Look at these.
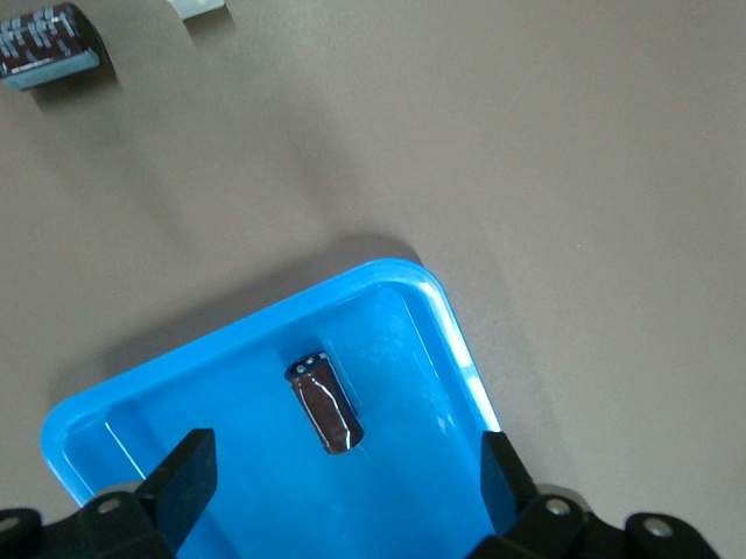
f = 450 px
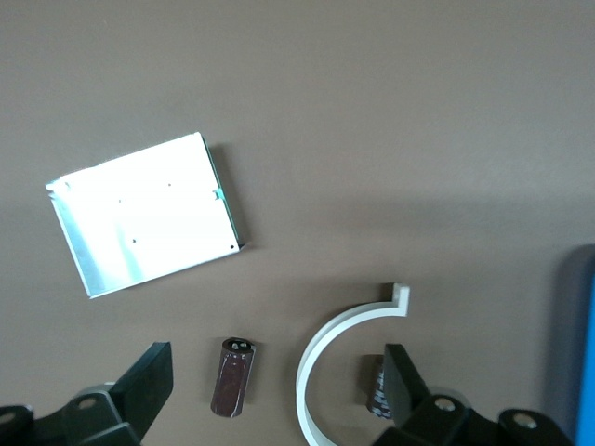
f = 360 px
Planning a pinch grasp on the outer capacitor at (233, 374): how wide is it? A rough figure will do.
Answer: 1 inch
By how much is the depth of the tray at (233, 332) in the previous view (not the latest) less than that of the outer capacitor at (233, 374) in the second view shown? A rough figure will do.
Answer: 2 inches
